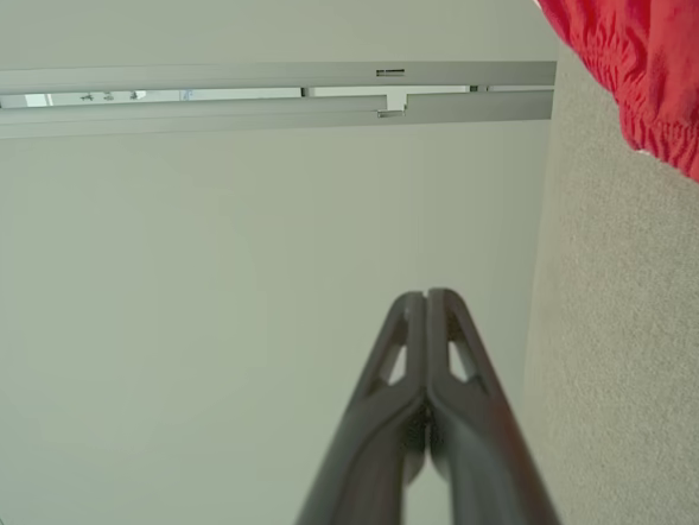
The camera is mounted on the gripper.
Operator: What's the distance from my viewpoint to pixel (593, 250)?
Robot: 33.6 cm.
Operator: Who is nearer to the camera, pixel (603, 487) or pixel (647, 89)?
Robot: Pixel (647, 89).
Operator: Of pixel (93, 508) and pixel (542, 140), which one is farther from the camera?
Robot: Pixel (93, 508).
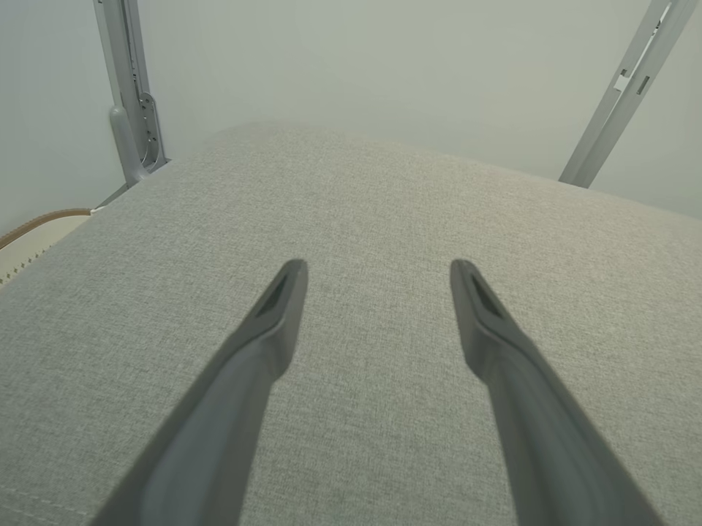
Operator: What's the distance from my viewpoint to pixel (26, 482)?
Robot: 16.7 cm.
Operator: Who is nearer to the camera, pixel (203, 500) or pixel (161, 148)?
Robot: Pixel (203, 500).
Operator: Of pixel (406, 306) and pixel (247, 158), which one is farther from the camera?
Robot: Pixel (247, 158).
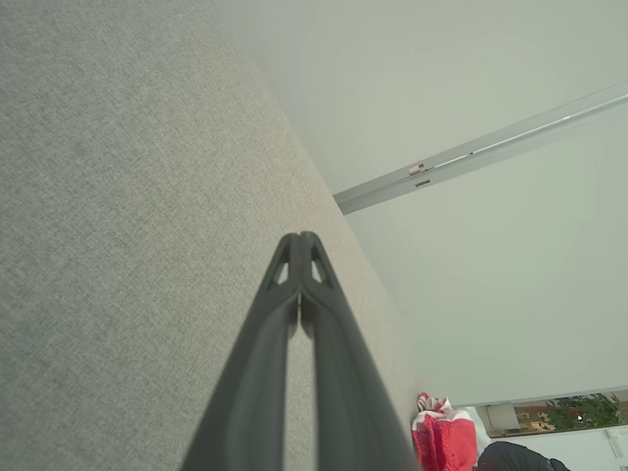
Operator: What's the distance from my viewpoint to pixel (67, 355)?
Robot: 13.4 cm.
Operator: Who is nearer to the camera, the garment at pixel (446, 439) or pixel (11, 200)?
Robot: Pixel (11, 200).
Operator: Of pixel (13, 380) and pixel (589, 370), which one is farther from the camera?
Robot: Pixel (589, 370).
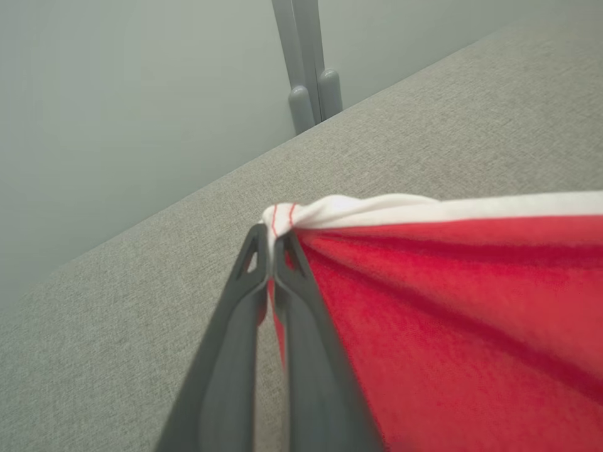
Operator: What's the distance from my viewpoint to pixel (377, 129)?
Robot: 27.9 cm.
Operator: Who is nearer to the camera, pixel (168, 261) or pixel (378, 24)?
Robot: Pixel (168, 261).
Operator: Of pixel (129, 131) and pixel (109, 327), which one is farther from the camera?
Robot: Pixel (129, 131).
